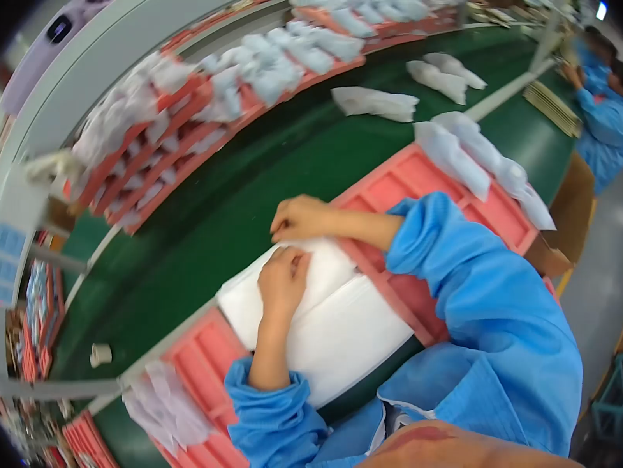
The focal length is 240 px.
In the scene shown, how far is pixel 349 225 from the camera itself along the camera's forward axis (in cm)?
37.1

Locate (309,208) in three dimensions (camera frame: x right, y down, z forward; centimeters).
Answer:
(-0.3, -4.2, 38.7)

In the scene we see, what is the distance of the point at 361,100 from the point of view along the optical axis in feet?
1.62

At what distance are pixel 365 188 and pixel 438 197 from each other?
156 millimetres

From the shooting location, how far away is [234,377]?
0.32m

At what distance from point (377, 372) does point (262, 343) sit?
7.48 inches

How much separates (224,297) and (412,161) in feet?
1.49

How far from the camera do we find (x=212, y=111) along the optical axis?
20.24 inches

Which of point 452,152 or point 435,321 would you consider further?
point 452,152

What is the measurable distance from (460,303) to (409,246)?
11.4cm

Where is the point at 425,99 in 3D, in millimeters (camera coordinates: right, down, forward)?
(315, -384, 544)

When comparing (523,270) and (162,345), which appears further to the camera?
(162,345)

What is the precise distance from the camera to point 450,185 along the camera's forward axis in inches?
16.29

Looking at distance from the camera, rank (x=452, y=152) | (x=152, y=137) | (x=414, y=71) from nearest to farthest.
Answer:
(x=452, y=152), (x=152, y=137), (x=414, y=71)

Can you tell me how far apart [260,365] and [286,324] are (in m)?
0.08

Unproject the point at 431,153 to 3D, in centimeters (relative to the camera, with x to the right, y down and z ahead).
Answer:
(23.6, -16.3, 41.5)

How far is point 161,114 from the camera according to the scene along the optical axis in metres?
0.41

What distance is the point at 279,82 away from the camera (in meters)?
0.51

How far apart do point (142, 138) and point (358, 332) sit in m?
0.60

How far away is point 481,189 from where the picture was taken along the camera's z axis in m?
0.37

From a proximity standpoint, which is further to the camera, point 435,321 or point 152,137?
point 152,137

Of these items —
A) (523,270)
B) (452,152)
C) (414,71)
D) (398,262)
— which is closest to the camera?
(523,270)

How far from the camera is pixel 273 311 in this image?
13.56 inches
